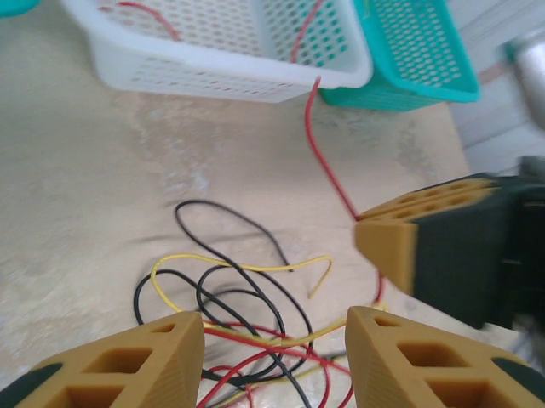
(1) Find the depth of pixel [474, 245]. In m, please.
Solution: 0.133 m.
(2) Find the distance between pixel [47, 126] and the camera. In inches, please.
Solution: 9.5 in.
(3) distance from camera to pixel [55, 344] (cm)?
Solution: 21.0 cm.
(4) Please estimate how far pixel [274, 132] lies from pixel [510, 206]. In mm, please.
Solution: 271 mm.
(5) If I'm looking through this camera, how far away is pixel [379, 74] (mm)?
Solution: 338 mm.
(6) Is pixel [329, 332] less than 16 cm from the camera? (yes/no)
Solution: No.
